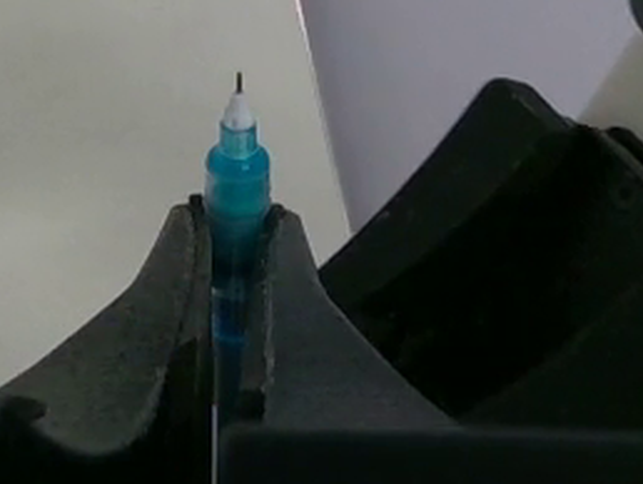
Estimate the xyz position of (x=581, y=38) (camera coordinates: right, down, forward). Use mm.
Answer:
(194, -152, 721)

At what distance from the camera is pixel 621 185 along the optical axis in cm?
18.4

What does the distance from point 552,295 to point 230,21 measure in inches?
20.47

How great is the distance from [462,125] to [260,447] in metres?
0.167

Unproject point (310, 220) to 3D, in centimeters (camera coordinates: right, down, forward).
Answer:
(-0.9, -1.7, 74.0)

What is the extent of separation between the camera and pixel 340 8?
0.804 m

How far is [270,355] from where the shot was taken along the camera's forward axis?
0.298ft

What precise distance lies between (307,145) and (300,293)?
2.112 feet

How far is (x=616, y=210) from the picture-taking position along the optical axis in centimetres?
18.4

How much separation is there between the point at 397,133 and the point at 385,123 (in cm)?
1.4

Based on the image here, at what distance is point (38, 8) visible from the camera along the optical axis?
0.514m

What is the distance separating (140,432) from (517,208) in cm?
13.5

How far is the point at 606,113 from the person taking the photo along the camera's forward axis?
20.2cm

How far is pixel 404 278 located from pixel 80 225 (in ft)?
1.208

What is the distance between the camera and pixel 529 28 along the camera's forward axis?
737 millimetres

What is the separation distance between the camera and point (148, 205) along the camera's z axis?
580 millimetres

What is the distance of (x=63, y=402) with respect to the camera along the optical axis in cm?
7.7

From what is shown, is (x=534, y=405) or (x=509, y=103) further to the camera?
(x=509, y=103)

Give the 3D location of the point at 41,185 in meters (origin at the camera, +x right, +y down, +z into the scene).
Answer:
(-0.147, -0.030, 0.507)
